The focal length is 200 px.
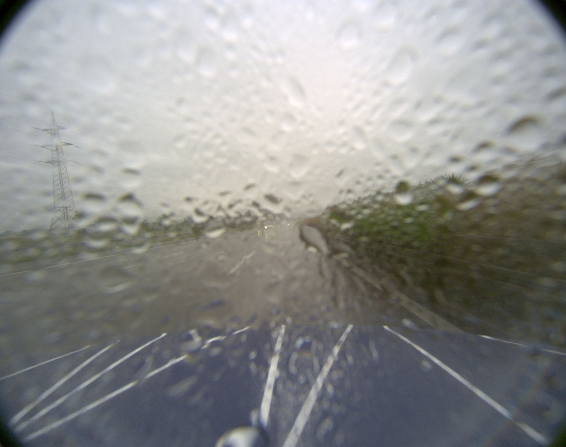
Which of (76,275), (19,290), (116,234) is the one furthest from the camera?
(116,234)

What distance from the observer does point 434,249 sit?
4.22 m

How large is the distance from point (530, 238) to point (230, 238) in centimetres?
2289

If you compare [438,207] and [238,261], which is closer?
[438,207]

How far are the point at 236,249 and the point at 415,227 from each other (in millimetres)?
10674

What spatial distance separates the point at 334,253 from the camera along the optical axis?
1056 cm

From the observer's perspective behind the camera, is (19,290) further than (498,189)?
Yes

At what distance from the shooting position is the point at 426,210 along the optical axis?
4489 mm

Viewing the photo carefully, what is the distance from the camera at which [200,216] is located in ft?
235

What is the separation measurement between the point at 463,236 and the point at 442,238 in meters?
0.38

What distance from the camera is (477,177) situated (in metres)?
4.21

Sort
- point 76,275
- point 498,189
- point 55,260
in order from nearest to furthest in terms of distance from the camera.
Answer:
1. point 498,189
2. point 76,275
3. point 55,260

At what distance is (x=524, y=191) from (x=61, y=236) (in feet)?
295

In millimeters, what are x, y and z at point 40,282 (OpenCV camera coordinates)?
(-8028, 1870, 6553)

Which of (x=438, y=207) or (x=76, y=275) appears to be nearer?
(x=438, y=207)

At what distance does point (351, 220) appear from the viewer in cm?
877

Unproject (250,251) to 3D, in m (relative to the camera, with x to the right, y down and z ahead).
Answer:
(-1.96, 1.55, 11.74)

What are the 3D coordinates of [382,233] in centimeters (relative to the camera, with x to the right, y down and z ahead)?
(297, 23, 597)

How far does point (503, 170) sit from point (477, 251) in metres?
1.83

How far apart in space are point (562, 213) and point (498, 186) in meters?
1.30

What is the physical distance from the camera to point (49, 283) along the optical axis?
20.6 feet

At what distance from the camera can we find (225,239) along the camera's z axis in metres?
22.4

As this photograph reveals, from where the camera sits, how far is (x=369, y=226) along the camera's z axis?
7121mm
